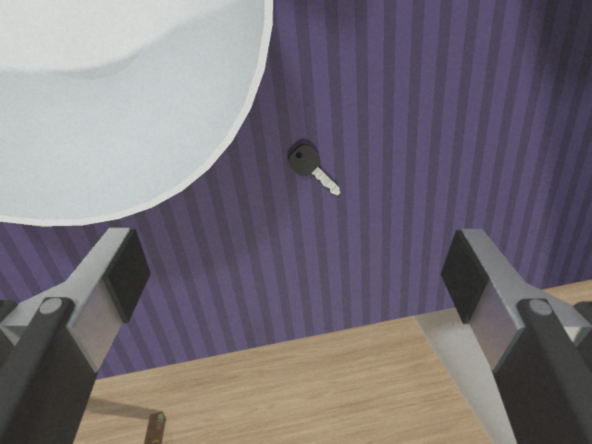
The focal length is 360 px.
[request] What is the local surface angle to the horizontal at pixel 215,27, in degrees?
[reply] 47
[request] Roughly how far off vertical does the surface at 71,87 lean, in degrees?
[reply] 77
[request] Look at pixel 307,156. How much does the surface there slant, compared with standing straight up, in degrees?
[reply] 90
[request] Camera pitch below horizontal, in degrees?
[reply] 61
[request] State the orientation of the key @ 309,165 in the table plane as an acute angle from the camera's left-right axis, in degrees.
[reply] 46
